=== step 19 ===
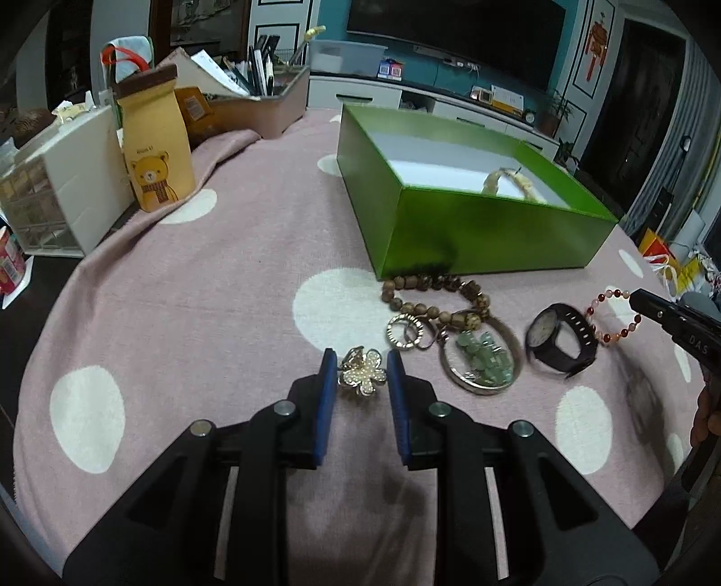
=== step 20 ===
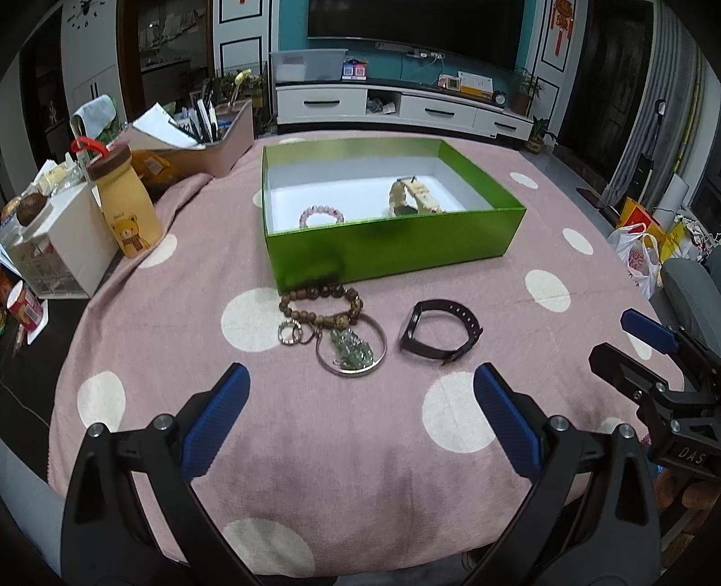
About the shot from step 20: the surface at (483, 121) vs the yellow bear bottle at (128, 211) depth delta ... 1469 millimeters
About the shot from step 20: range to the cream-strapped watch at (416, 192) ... 287 millimeters
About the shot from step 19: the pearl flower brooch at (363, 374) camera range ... 115 millimeters
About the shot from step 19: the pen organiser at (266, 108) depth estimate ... 309 millimeters
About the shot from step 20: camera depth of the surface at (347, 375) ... 209 millimeters
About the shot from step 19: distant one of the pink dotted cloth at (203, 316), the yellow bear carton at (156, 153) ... the yellow bear carton
